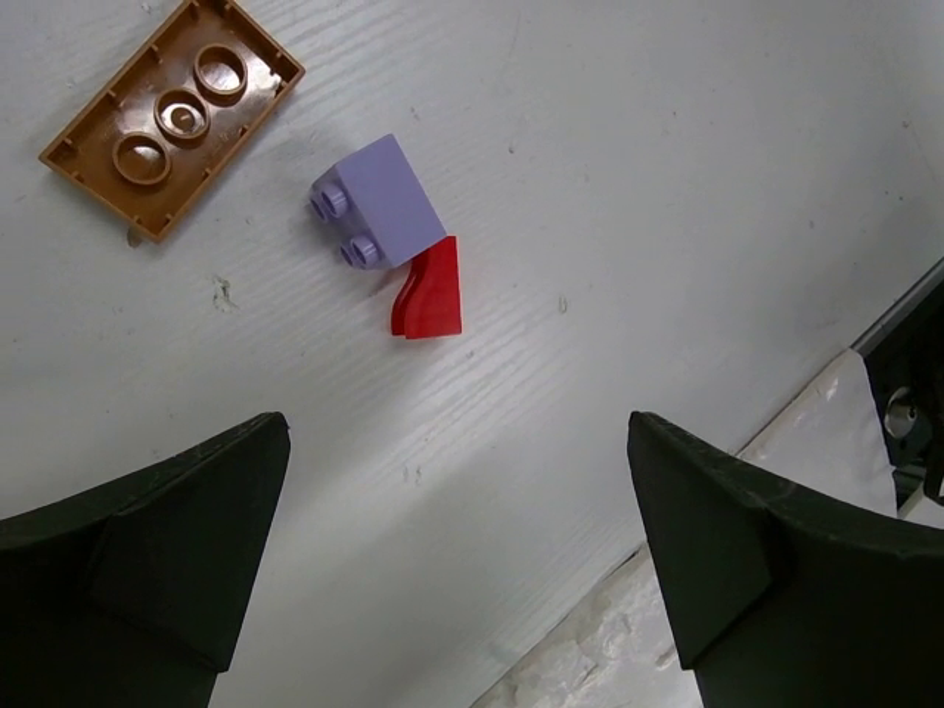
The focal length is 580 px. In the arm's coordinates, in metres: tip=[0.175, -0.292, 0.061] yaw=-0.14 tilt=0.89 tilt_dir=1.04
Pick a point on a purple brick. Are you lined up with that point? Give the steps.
Purple brick: pixel (372, 198)
Spot straight below the gripper: (393, 398)
Gap right in the image ≈ -0.015 m
Gap up in the image ≈ 0.061 m
Image right, in the arm's axes = (cos(yaw), sin(yaw)) = (cos(-0.14), sin(-0.14)) = (0.990, -0.140)
Image up, in the arm's axes = (-sin(yaw), cos(yaw)) = (0.140, 0.990)
Move = gap right × image right + gap up × image up = -0.015 × (0.990, -0.140) + 0.061 × (0.140, 0.990) = (-0.006, 0.062) m
Target = tip + move = (0.175, -0.292) + (-0.006, 0.062) = (0.169, -0.230) m
Distance to move = √((-0.006)² + 0.062²) = 0.062 m
Lined up (within 0.02 m)? 0.062 ≥ 0.02, so no
